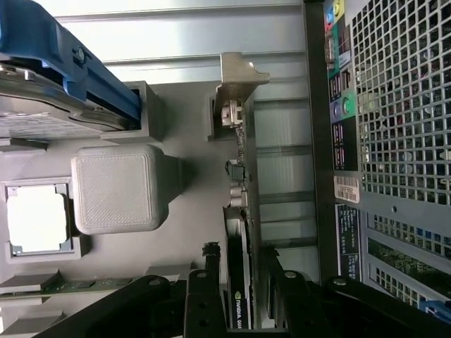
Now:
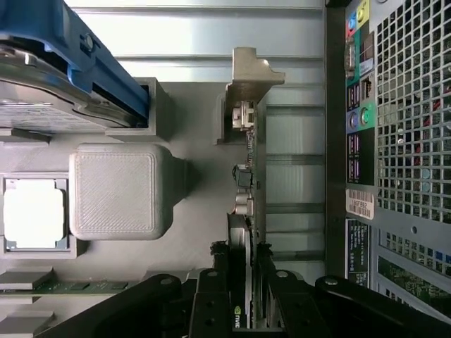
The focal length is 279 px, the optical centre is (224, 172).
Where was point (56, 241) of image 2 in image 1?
[60, 244]
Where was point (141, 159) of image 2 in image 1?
[136, 159]
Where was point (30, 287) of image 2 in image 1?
[39, 288]
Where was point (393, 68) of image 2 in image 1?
[368, 59]
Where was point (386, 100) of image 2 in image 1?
[364, 89]
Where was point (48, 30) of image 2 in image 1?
[45, 49]
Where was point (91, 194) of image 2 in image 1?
[93, 193]
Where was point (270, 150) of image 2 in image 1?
[259, 143]
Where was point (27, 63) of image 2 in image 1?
[26, 78]
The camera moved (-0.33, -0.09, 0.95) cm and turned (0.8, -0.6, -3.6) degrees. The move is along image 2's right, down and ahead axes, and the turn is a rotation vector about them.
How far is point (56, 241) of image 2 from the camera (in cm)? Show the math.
Match in image 1: (60, 244)
Lens distortion: small
Without the rotation = (60, 244) rotated by (-0.8, 0.6, 3.6) degrees = (59, 237)
Shift in y = 237 - 241 = -4 px, too small to triangulate
Depth: about 20.4 cm
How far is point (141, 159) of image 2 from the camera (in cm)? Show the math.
Match in image 1: (136, 159)
Lens distortion: small
Without the rotation = (136, 159) rotated by (-0.8, 0.6, 3.6) degrees = (140, 158)
Shift in x = 140 - 141 = -1 px, too small to triangulate
Depth: about 7.8 cm
